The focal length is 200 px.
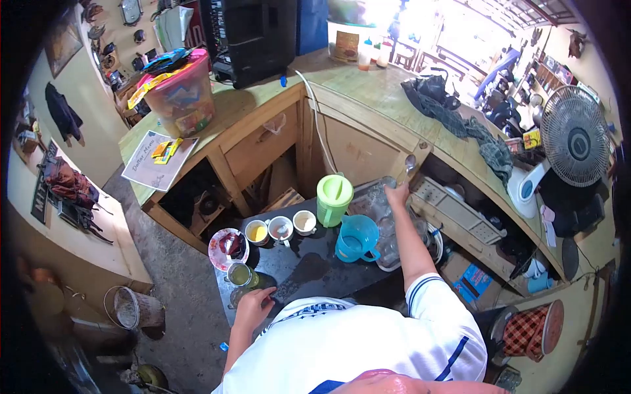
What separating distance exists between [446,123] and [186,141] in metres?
0.971

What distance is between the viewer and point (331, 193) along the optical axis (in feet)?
2.009

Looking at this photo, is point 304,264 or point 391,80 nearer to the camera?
point 304,264

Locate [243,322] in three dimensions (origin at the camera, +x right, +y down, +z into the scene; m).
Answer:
(-0.178, 0.304, 0.378)

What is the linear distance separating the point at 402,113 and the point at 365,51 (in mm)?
426

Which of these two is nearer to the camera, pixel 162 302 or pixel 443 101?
pixel 443 101

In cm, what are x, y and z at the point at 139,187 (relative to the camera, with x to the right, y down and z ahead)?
(-58.8, -1.6, 46.3)

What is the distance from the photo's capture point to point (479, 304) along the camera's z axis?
965 mm

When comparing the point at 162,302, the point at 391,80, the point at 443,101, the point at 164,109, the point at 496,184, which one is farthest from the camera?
the point at 162,302

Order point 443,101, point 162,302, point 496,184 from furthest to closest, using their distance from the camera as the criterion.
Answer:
point 162,302
point 443,101
point 496,184

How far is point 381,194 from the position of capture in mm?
770

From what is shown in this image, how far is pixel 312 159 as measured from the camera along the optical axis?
3.846ft

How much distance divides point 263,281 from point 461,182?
100.8 cm

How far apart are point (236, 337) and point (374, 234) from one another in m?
0.481

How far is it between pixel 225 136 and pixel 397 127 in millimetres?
600

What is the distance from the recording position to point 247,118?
64.6cm

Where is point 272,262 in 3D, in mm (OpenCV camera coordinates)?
(-168, 253, 684)

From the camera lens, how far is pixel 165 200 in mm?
720

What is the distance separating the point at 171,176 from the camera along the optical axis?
0.484m

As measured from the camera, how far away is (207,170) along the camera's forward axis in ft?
2.684

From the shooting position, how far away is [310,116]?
3.023 ft

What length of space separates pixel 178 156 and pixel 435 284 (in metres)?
0.767
